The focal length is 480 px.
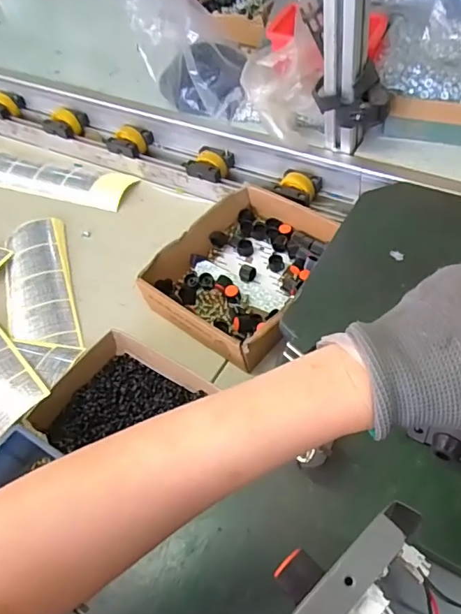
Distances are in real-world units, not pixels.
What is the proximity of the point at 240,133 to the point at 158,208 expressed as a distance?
0.548 feet

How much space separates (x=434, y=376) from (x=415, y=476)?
19.0 centimetres

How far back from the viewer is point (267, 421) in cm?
21.4

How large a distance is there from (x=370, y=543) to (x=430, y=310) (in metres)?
0.109

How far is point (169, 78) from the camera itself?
28.63 inches

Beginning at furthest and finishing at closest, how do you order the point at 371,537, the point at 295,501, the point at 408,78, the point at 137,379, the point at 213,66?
the point at 213,66
the point at 408,78
the point at 137,379
the point at 295,501
the point at 371,537

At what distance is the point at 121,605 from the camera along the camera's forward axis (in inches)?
13.37

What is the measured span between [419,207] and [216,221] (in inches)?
10.48

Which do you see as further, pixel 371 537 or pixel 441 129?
pixel 441 129

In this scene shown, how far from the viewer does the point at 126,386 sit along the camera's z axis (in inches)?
21.16

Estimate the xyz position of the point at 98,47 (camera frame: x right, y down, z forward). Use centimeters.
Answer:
(-25.1, -50.6, 101.6)

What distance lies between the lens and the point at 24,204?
924mm

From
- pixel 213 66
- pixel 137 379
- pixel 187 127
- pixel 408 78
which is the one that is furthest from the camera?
pixel 187 127

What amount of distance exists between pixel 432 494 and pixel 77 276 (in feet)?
1.761

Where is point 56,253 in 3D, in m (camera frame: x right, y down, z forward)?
(-0.244, -0.074, 0.730)

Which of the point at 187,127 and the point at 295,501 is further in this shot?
the point at 187,127

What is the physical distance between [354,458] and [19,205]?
2.564ft

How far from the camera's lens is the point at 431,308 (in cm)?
22.0

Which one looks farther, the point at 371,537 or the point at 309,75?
the point at 309,75

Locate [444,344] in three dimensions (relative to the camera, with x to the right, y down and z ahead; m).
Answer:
(0.097, 0.017, 0.206)

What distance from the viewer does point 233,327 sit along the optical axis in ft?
1.863

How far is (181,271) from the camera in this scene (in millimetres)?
641

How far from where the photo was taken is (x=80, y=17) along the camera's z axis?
3.927ft
